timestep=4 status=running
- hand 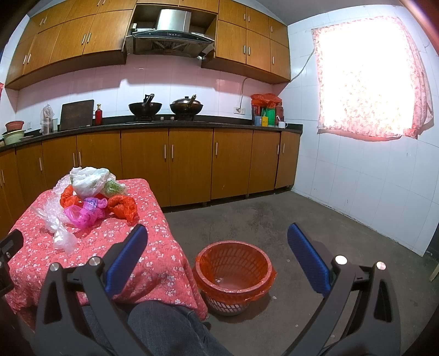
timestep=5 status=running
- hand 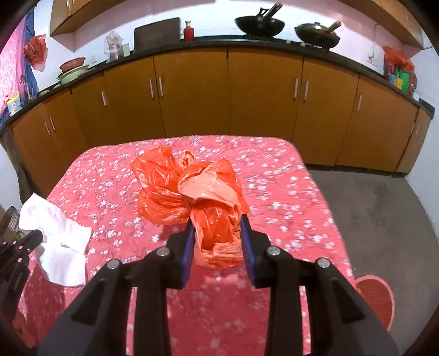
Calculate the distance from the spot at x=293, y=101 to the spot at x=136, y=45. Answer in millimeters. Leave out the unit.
1292
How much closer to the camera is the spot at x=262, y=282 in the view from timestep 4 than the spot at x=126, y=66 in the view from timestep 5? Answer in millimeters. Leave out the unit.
212
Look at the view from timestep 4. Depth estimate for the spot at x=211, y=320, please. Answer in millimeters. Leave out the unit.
524
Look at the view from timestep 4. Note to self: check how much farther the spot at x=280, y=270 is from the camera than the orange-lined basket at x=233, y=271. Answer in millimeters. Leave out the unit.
126
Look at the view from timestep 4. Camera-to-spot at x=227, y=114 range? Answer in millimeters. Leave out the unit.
1982
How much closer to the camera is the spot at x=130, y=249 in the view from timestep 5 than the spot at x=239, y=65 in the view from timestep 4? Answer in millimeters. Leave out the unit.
1387
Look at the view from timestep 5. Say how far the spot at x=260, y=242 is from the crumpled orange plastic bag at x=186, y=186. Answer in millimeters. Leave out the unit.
57
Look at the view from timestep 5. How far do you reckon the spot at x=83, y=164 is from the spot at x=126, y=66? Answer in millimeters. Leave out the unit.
723
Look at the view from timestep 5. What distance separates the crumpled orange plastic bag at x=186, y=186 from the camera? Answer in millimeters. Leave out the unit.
107
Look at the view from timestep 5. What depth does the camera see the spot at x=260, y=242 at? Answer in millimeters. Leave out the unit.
84
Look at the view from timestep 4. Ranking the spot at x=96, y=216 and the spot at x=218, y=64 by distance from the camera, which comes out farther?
spot at x=218, y=64
